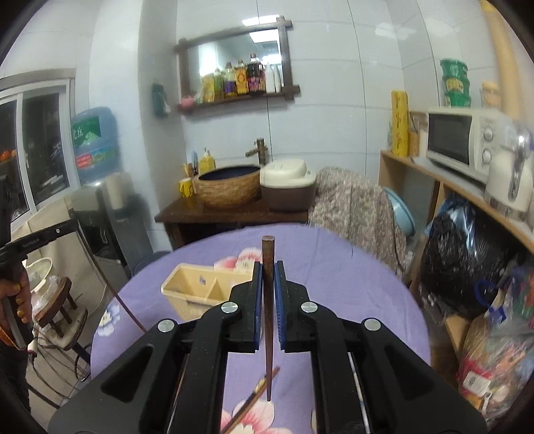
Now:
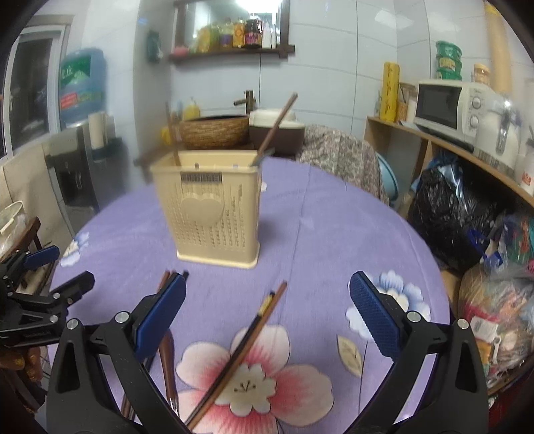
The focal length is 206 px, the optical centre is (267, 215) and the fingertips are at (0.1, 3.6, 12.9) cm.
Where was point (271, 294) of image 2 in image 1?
[265, 377]
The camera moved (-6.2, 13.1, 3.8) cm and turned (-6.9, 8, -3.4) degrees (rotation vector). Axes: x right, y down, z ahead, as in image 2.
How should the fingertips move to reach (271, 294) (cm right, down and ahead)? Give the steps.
Same point in image 1: (265, 377)
Lens distortion: too large to triangulate
Depth: about 25.3 cm
Right of the camera: about 0.5 cm
Down from the camera: about 10.3 cm
Offset = (right, down, depth) - fingertips = (0.5, 10.3, 25.3) - (0.1, 3.6, 12.9) = (0.4, 6.7, 12.4) cm
Would closing now pinch that exact spot? no
